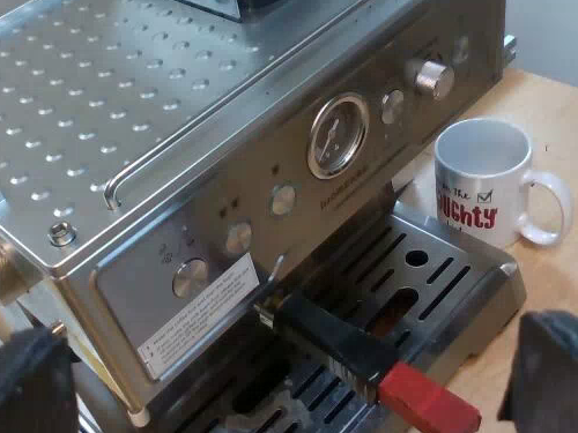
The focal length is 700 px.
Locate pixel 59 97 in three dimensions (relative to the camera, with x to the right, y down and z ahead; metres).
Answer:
(-0.112, -0.058, 0.340)

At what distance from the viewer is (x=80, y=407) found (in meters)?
0.491

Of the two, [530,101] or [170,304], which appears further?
[530,101]

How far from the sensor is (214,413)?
0.506m

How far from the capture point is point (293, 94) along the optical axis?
317 millimetres

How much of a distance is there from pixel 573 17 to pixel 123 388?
1294 mm

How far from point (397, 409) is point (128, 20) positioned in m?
0.250

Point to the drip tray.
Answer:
(450, 278)

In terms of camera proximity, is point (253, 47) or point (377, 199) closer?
point (253, 47)

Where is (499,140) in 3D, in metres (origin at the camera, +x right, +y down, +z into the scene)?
(0.189, -0.069, 0.636)

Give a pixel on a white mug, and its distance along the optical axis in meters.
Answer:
(489, 183), 0.584 meters

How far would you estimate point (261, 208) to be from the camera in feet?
1.068

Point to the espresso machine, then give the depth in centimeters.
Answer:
[184,117], 31.2 centimeters

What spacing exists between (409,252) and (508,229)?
10.3 centimetres

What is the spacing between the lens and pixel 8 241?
27.7 cm

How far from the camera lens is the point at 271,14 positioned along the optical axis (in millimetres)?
364

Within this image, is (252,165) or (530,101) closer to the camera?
(252,165)

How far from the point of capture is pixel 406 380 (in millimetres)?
345

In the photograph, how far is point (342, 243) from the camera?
603 millimetres

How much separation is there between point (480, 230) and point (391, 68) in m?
0.306
